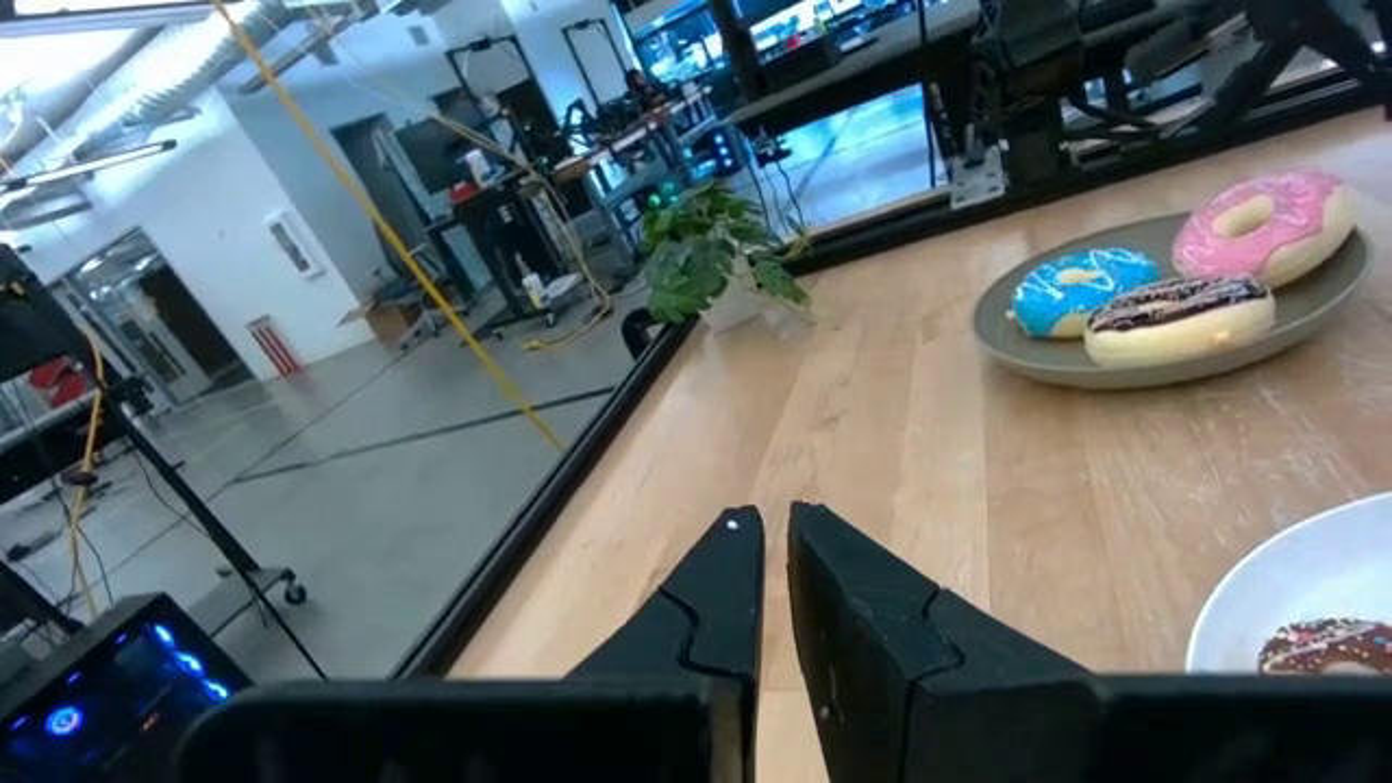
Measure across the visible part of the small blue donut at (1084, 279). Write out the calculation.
True size ~ 7.6 cm
Edges: (1022, 329), (1127, 251)
Apparent size = sqrt((1127 - 1022)**2 + (329 - 251)**2) = 131 px
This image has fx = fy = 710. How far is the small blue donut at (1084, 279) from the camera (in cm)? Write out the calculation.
Distance from the camera = focal length * true size / apparent size = 710 * 7.6 / 131 = 41.2 cm
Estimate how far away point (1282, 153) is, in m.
0.55
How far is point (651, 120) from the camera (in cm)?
404.4
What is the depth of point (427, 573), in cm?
235.6
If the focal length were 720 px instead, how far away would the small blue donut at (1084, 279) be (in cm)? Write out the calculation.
Distance from the camera = focal length * true size / apparent size = 720 * 7.6 / 131 = 41.8 cm
